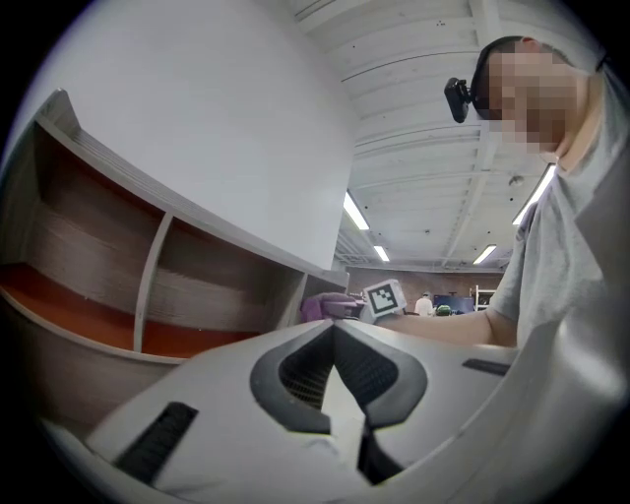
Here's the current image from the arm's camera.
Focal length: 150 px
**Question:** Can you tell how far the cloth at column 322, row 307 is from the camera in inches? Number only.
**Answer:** 14.1

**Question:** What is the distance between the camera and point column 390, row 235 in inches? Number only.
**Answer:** 141.8

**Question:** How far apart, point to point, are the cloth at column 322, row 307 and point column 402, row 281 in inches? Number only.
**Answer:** 230.3

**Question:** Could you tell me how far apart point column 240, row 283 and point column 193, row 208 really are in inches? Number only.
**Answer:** 8.4

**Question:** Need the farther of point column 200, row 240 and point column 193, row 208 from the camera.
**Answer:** point column 200, row 240

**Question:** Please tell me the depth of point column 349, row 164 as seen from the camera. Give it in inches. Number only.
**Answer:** 37.5

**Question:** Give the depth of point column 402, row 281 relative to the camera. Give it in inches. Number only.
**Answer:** 205.9

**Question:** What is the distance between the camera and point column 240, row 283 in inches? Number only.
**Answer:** 14.1

